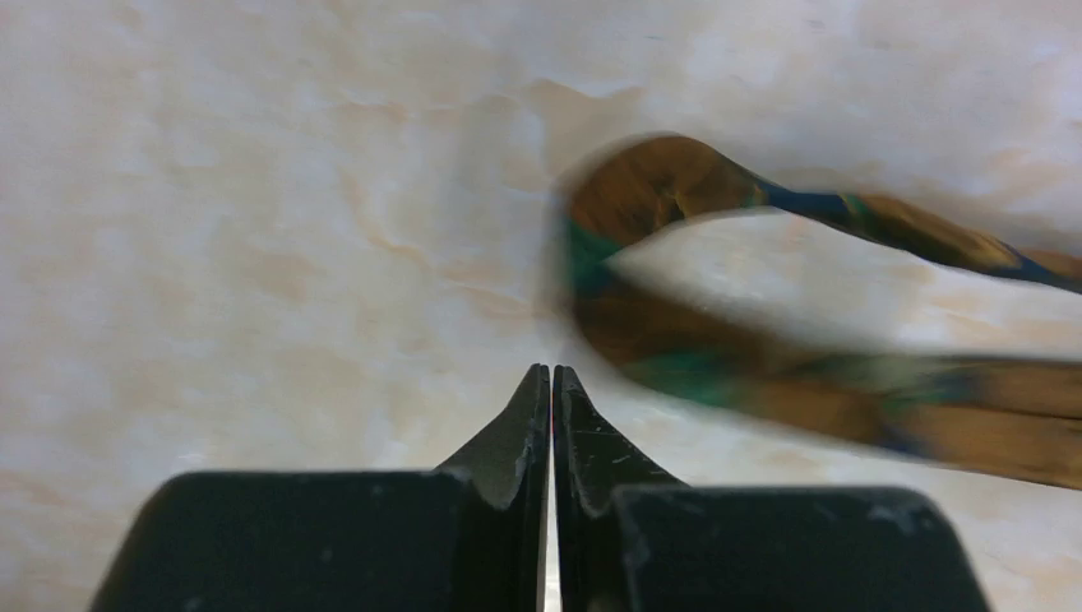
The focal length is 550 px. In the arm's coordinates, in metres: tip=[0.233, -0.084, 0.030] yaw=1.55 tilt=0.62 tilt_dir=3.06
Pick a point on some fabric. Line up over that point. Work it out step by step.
Fabric: pixel (981, 413)
Going straight down, the gripper lands at: (547, 352)
Error right in the picture ≈ 0.140 m
Error up in the picture ≈ -0.022 m
Picture right, in the arm's axes = (cos(yaw), sin(yaw)) = (cos(1.55), sin(1.55)) = (0.021, 1.000)
Picture up, in the arm's axes = (-sin(yaw), cos(yaw)) = (-1.000, 0.021)
Move = error right * picture right + error up * picture up = 0.140 * (0.021, 1.000) + (-0.022) * (-1.000, 0.021) = (0.025, 0.140) m
New position = tip + move = (0.233, -0.084) + (0.025, 0.140) = (0.258, 0.056) m
Length of the move = sqrt(0.025^2 + 0.140^2) = 0.142 m
Lined up already (within 0.02 m)? 0.142 >= 0.02, so no
